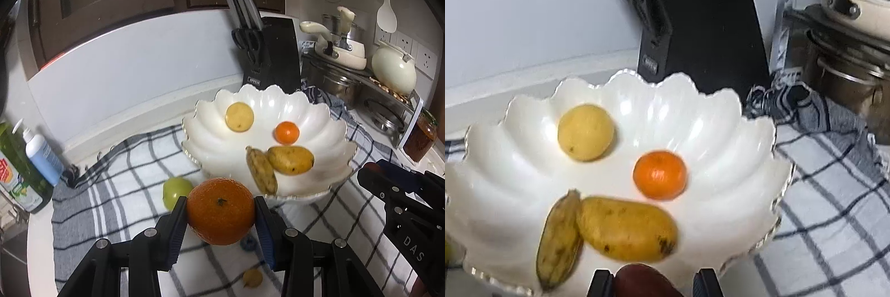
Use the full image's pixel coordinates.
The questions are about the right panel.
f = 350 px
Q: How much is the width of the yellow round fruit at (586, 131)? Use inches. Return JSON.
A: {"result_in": 2.3}
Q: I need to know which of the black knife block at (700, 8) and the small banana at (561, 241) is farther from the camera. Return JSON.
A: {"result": "black knife block"}
